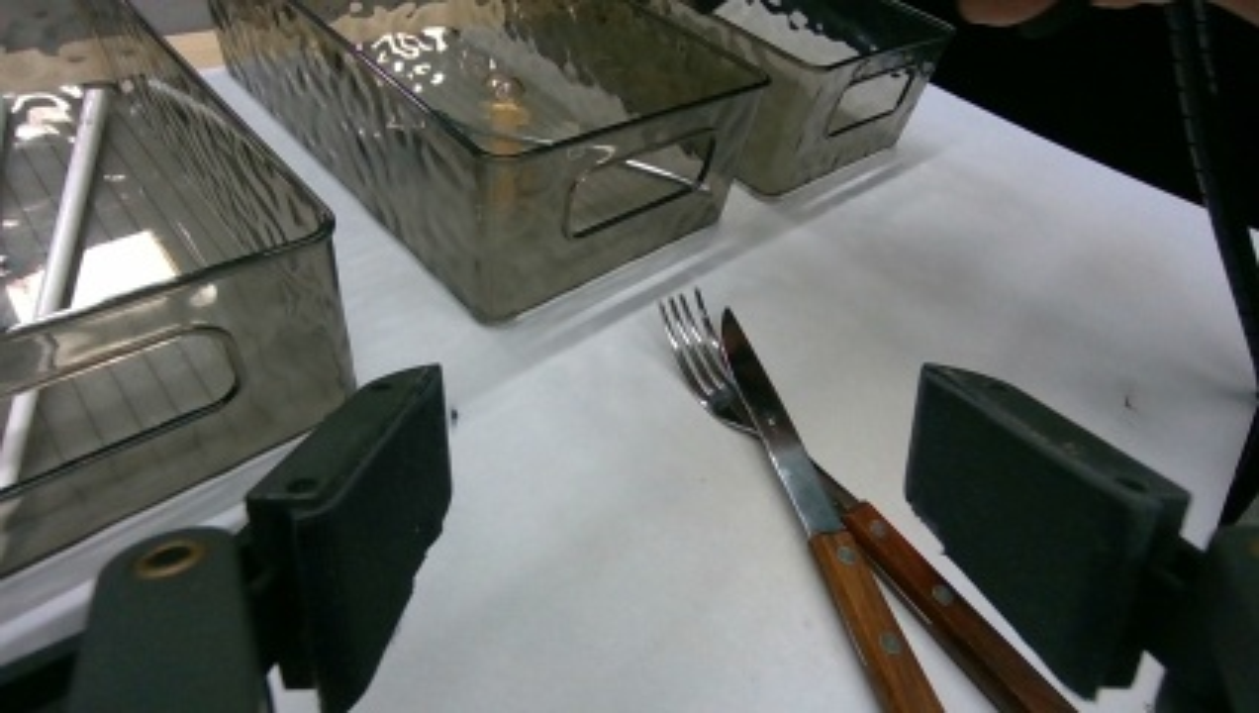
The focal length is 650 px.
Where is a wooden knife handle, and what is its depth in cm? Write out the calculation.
Location: (895, 672)
Endpoints: (849, 637), (891, 615)
Size in pixels = sqrt((891 - 849)^2 + (637 - 615)^2) = 47 px
Real size: about 1.4 cm
Depth = focal length * real size / size in pixels = 650 * 1.4 / 47 = 19.4 cm
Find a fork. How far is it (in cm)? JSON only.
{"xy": [993, 663], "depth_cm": 18.6}
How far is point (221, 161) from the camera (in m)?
0.227
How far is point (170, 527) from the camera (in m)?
0.183
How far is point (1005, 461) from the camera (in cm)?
7.9
